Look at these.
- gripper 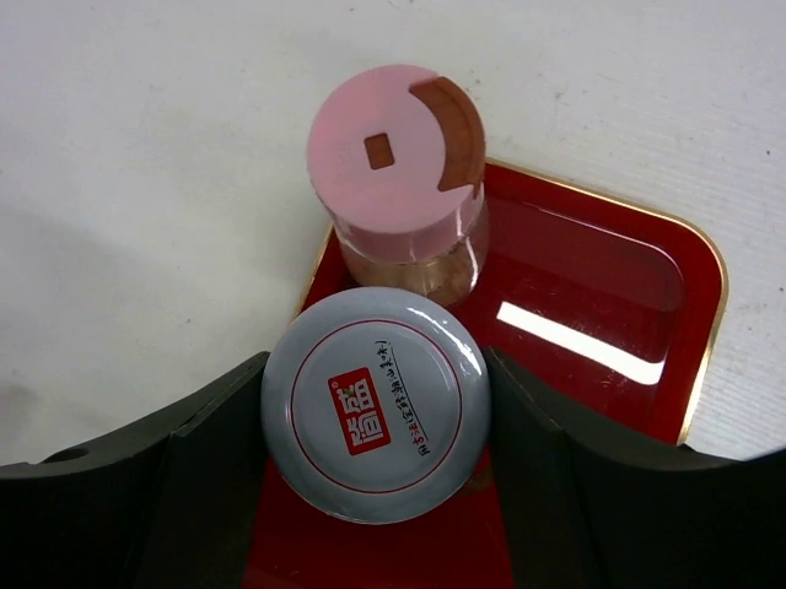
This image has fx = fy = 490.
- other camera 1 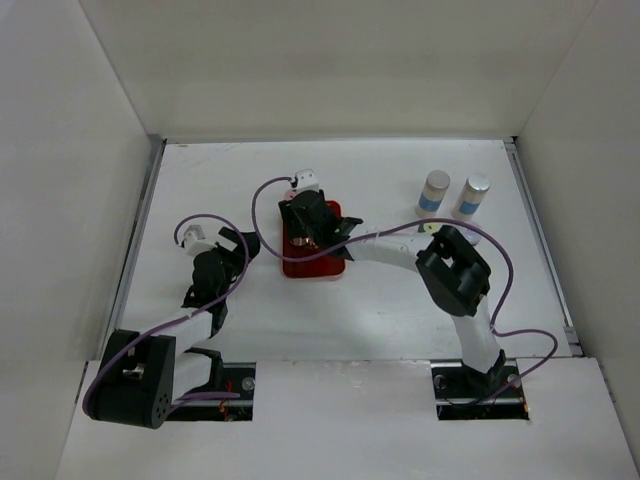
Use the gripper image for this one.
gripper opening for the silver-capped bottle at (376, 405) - 2 in
